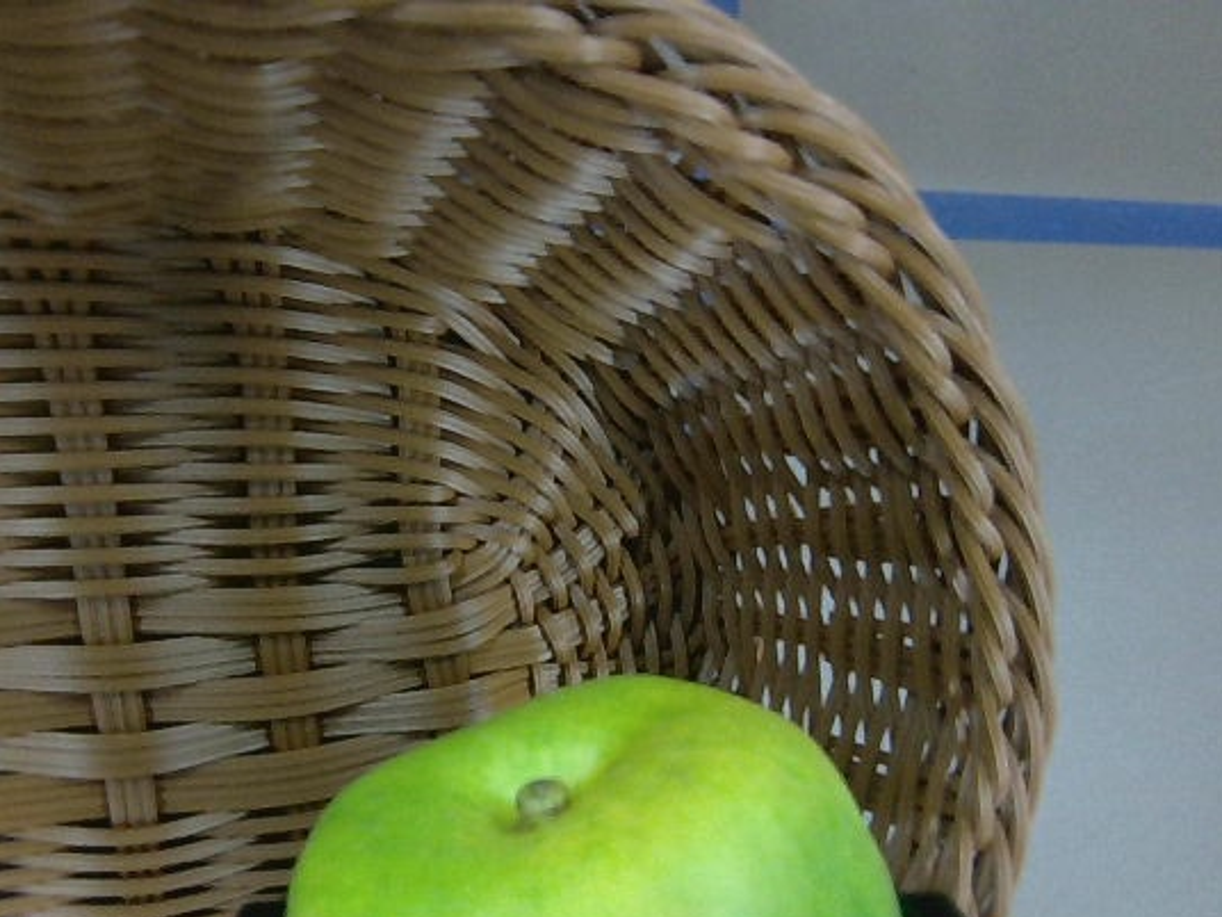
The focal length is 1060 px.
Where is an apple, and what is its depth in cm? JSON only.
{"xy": [621, 888], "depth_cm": 12.0}
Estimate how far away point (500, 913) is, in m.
0.12
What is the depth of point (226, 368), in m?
0.19
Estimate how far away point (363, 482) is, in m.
0.20
